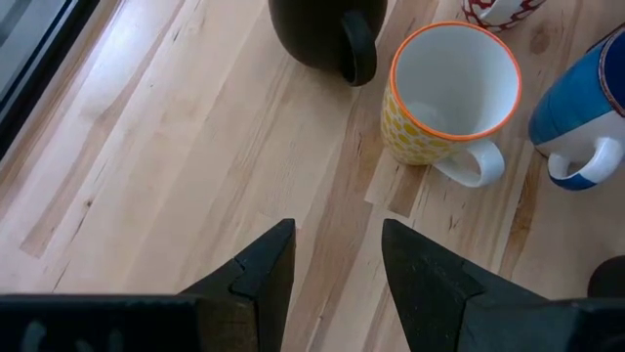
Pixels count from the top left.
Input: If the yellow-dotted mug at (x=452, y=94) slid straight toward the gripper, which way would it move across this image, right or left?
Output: left
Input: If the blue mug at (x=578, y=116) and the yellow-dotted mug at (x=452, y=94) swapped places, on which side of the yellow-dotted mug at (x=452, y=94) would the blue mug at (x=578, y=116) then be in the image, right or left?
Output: left
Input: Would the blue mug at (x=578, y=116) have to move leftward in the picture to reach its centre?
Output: yes
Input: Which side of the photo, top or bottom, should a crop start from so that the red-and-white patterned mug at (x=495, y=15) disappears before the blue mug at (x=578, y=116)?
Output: top
